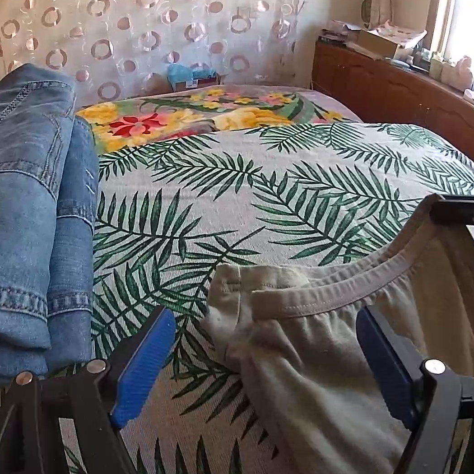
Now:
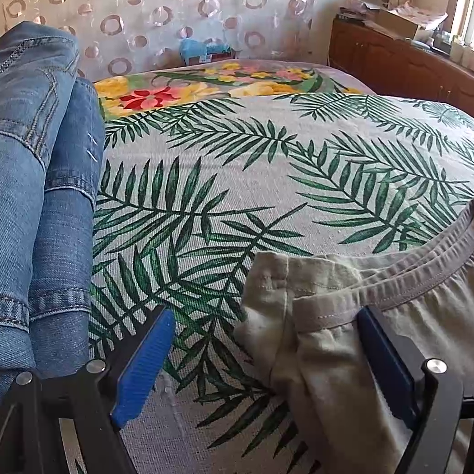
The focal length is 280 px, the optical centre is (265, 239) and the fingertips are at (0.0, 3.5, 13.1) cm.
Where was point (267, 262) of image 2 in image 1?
[224, 271]
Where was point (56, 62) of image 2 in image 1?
[58, 108]
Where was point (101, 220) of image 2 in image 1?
[99, 242]
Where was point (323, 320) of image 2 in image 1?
[271, 312]
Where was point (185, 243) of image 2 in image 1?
[166, 261]
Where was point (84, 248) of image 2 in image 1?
[87, 263]
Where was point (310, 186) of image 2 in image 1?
[269, 212]
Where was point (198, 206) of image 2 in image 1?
[177, 230]
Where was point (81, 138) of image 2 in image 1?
[81, 173]
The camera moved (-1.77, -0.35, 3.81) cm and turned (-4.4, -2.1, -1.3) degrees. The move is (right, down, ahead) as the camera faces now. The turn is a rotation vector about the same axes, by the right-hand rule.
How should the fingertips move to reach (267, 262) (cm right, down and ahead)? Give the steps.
Same point in image 1: (224, 271)
Lens distortion: small
Without the rotation = (224, 271) rotated by (4.4, 2.1, 1.3) degrees = (234, 248)
Shift in x = 234 - 267 = -33 px
Pixels from centre = 234 - 265 = -31 px
Depth = (focal length × move right - pixels from centre × move ahead) / shift = (280 × (-1.77) - (-31) × 3.81) / (-33) = (-495.6 - (-118.11)) / (-33) = -377.49 / (-33) = 11.4 cm
Right of the camera = (x - centre x) × depth / focal length = (267 - 265) × 11.4 / 280 = 0.1 cm
Down from the camera = (y - centre y) × depth / focal length = (262 - 239) × 11.4 / 280 = 0.9 cm
Offset = (right, down, depth) - fingertips = (0.1, 0.9, 11.4) - (0.0, 3.5, 13.1) = (0.1, -2.6, -1.7) cm
Between the fingers? no
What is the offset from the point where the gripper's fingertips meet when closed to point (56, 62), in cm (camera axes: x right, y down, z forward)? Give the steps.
Same point in image 1: (58, 108)
Lens distortion: too large to triangulate
Estimated depth ≈ 11.4 cm
Right of the camera ≈ -13.5 cm
Down from the camera ≈ -11.4 cm
Offset = (right, down, depth) - fingertips = (-13.5, -11.4, 11.4) - (0.0, 3.5, 13.1) = (-13.5, -14.9, -1.7) cm
Between the fingers? no
